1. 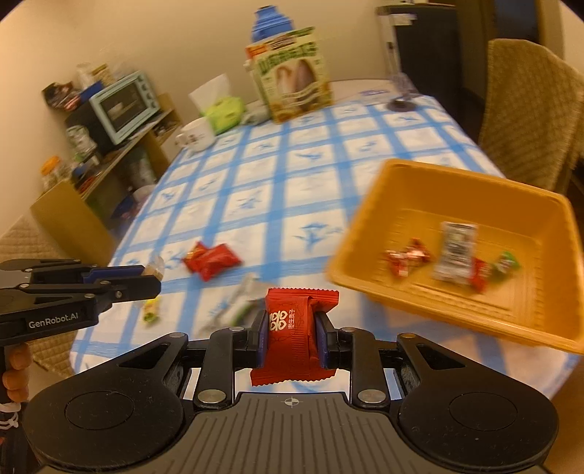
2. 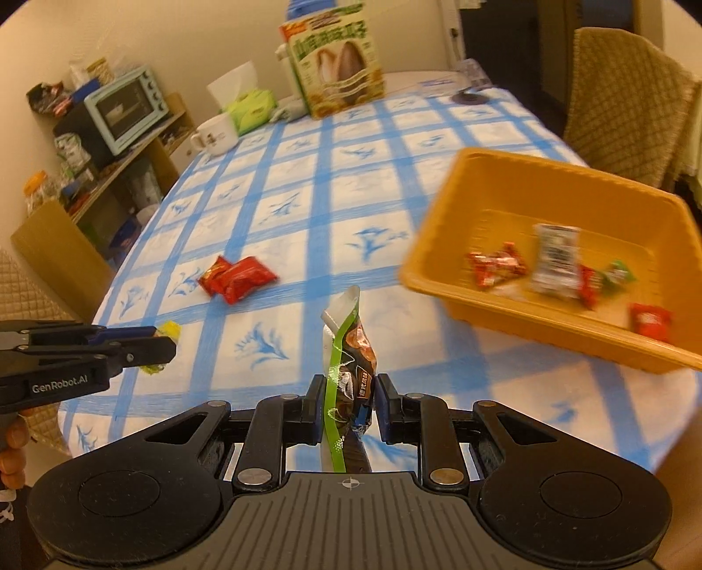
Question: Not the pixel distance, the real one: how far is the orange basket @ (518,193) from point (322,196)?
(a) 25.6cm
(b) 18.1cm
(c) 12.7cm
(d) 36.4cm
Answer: a

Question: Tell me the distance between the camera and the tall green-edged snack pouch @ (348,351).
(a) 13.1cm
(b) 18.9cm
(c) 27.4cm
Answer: a

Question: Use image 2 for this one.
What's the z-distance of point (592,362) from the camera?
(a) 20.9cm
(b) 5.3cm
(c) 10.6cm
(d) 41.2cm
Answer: a

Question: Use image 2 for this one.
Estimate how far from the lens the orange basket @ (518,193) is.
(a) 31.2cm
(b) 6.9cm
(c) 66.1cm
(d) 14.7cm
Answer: a

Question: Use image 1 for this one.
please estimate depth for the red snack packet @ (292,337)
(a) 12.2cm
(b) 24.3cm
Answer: a

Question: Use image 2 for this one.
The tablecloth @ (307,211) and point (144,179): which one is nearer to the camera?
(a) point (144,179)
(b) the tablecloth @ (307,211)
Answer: b

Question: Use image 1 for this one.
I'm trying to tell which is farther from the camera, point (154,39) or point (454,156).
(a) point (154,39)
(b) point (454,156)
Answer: a

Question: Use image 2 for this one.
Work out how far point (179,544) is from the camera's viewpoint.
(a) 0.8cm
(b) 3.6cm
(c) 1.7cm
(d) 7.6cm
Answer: b

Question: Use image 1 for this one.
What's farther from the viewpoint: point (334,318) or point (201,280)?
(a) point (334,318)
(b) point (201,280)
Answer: b

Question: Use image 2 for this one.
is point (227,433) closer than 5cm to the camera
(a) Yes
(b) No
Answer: b

